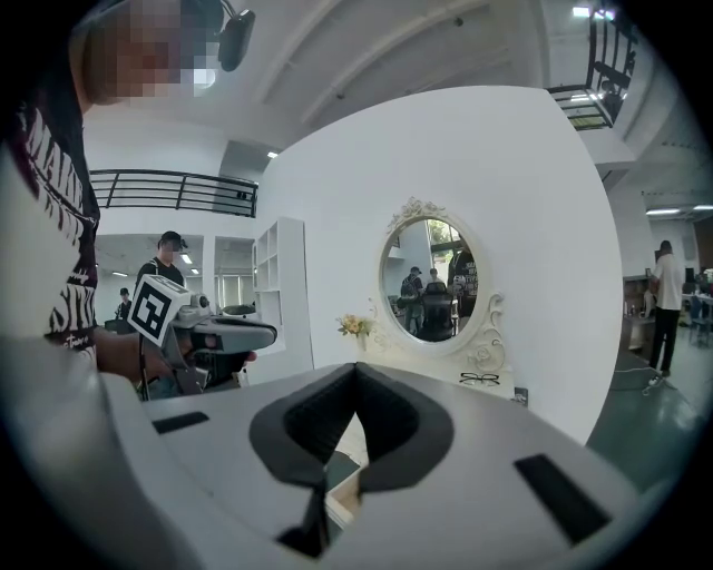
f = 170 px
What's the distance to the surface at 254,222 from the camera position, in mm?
2869 mm
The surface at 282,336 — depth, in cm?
133.4 cm
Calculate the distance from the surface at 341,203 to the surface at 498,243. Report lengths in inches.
35.9 in
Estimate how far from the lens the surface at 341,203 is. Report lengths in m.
1.048 m
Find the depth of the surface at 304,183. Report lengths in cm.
141.4 cm
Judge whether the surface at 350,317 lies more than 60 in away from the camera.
no
